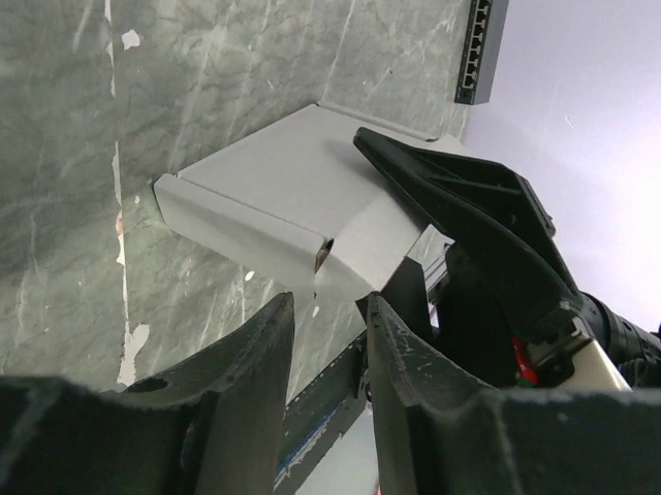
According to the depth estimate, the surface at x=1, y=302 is 15.0 cm from the camera.
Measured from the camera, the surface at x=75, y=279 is 17.1 cm away.
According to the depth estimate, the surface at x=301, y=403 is 38.6 cm from the camera.
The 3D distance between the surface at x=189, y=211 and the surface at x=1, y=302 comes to 7.1 cm.
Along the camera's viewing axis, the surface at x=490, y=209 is 20.1 cm out.
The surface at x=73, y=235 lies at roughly 16.6 cm from the camera.
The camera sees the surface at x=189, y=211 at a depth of 18.7 cm.
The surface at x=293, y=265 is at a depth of 17.1 cm.
